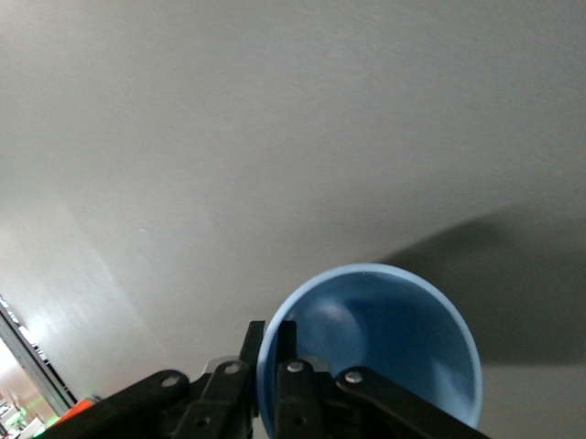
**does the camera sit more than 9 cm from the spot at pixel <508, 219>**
yes

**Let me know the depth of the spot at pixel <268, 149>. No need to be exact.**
21 cm

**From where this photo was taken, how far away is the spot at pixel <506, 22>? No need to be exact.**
13 cm

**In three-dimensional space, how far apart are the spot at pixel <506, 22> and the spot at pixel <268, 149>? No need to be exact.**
13 cm

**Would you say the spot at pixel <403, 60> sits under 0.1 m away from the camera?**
no

